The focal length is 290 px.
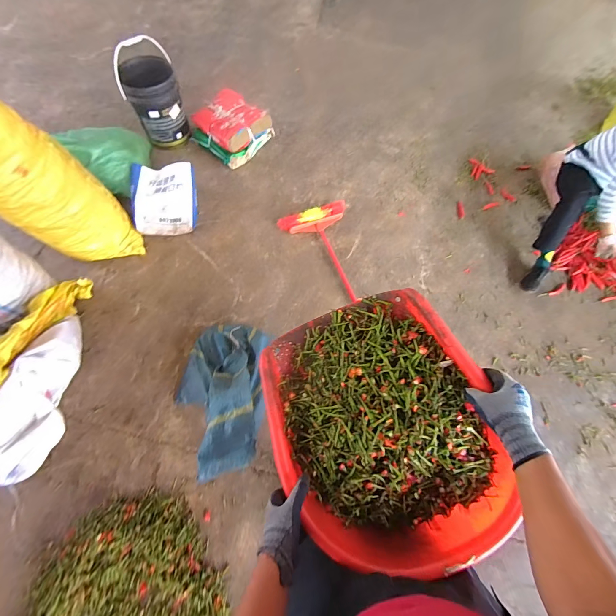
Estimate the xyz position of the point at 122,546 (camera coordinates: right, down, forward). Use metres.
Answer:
(-0.635, 0.817, 1.010)

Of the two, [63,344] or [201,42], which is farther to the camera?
[201,42]

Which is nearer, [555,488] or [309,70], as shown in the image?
[555,488]

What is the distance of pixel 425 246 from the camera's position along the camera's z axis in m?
1.613

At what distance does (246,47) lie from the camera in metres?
2.057

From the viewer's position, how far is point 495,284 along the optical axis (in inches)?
60.66

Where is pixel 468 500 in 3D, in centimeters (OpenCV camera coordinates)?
(30.7, 36.7, 56.2)

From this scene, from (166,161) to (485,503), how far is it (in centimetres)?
215.0

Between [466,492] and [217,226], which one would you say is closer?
[466,492]

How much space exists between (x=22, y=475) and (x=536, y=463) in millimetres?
1550

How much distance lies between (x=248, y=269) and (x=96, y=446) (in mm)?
981

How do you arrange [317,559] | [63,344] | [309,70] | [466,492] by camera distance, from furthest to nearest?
[309,70], [63,344], [466,492], [317,559]

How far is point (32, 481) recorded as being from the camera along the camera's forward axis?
108.4 centimetres

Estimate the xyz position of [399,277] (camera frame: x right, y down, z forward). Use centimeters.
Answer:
(47.9, -15.8, 154.5)

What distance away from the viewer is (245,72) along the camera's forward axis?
201.7 cm

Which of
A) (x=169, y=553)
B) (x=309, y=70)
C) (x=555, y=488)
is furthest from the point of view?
(x=309, y=70)

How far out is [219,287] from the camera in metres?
1.475

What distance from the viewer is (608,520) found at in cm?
116.2

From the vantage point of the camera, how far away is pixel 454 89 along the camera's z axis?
6.573ft

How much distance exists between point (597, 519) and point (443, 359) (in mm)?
1295

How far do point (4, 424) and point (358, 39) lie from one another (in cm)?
302.4

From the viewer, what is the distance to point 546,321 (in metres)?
1.479

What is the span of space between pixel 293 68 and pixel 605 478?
2.869 m
